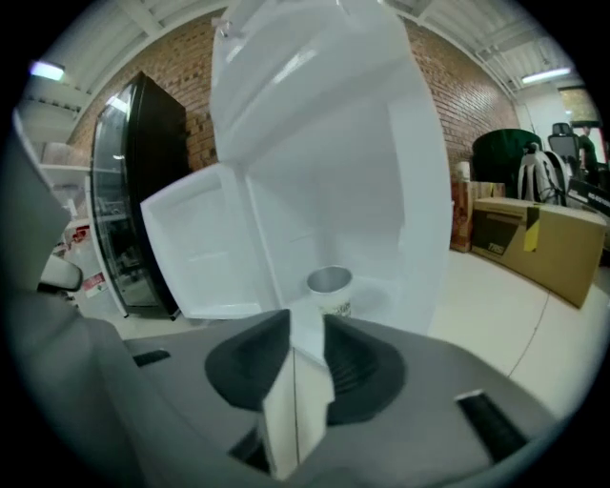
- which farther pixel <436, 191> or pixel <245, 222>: Pixel <245, 222>
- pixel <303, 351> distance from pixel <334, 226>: 0.27m
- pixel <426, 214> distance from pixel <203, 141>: 0.97m
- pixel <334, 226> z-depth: 0.34m
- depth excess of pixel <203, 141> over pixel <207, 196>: 0.34m
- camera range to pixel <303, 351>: 0.22m
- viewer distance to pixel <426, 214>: 0.09m
